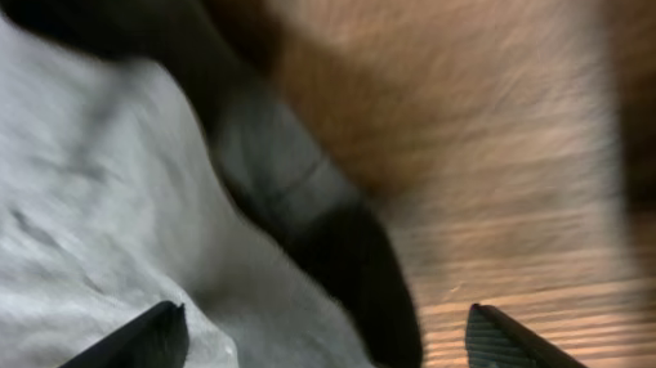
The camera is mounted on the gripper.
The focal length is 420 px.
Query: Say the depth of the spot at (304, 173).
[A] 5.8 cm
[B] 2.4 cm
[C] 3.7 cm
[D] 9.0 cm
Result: [D] 9.0 cm
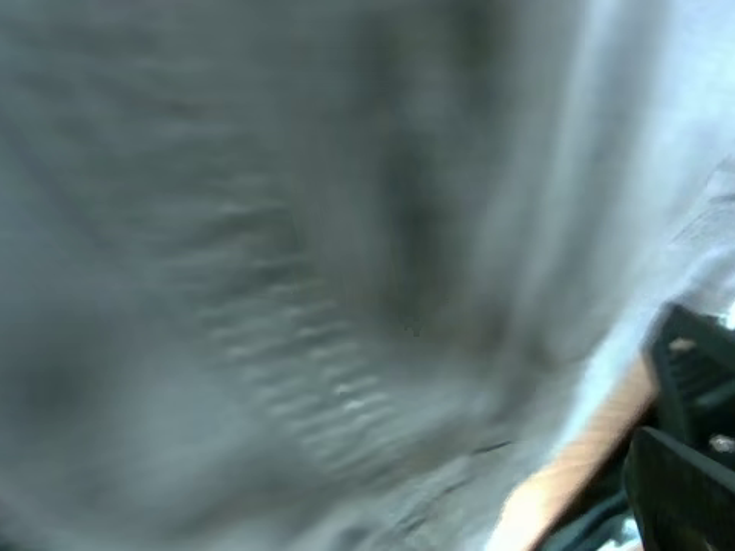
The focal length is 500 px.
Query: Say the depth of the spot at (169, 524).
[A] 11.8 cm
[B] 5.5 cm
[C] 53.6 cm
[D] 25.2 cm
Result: [A] 11.8 cm
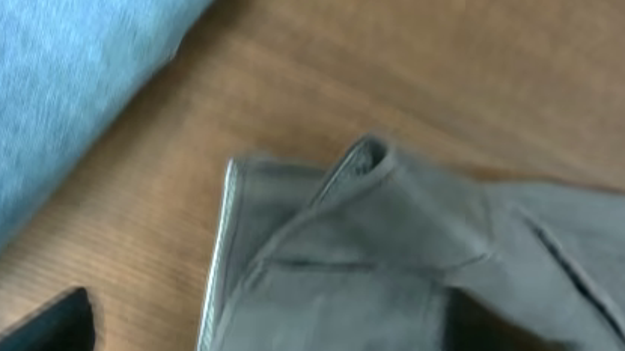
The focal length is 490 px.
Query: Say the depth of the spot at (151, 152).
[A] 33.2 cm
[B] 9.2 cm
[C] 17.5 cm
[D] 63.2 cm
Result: [C] 17.5 cm
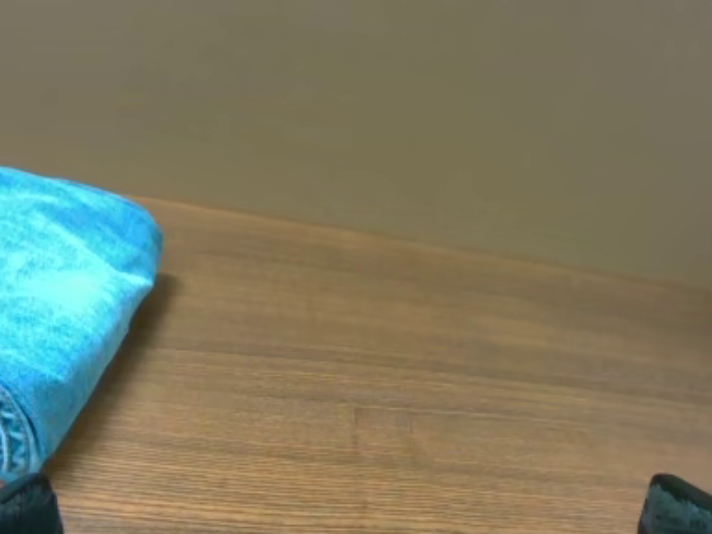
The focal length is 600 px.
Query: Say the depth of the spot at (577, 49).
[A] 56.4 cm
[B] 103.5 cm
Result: [A] 56.4 cm
